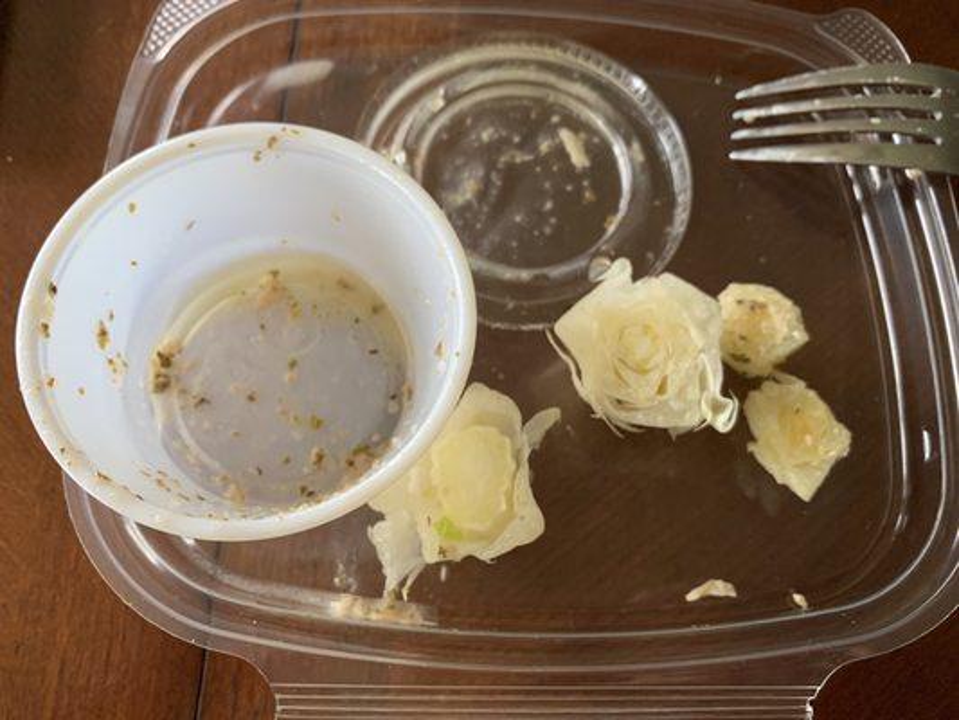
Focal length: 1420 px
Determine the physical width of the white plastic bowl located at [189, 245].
2.8 in.

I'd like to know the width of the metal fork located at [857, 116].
0.8 in.

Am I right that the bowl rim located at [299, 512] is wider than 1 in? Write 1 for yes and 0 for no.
1

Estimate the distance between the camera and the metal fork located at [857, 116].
11.9 in.

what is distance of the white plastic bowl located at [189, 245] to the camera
10.5 in.

